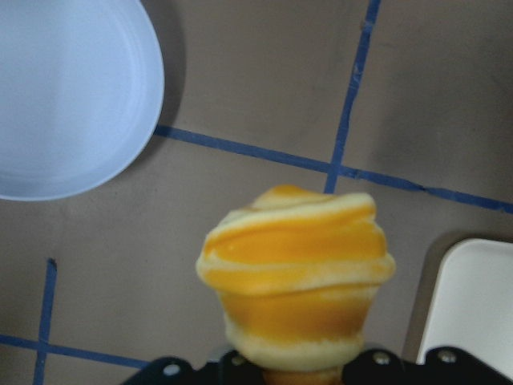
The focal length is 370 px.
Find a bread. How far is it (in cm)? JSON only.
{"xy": [296, 272], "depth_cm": 11.3}
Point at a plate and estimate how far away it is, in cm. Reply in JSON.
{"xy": [72, 96], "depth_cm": 33.1}
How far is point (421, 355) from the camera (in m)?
0.392
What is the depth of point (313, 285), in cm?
11.2
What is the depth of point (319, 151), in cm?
35.4
